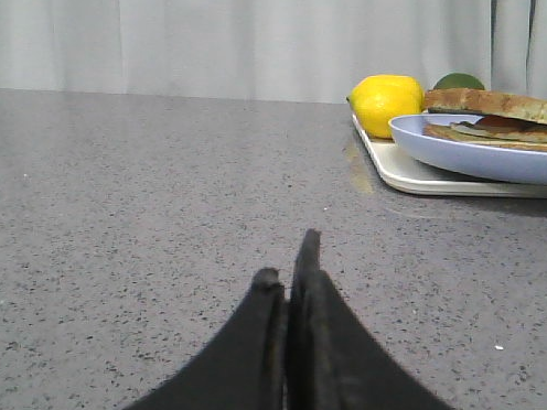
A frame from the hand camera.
please estimate depth for the lemon @ (385, 105)
(in centimeters) Digits only.
56.7
Pixel (107, 259) — depth in centimeters? Digits only.
33.7
What distance separates the sandwich @ (512, 122) from the camera in centimeters? Digits only.
48.1
please estimate depth for pixel (149, 343)
(in centimeters) Digits only.
26.3
How far would I have to move to get from the lemon @ (385, 105) to the sandwich @ (512, 122) in a straight line in centimeters? Digits only.
13.4
Depth reading at pixel (149, 270) in centimeters? Digits only.
32.6
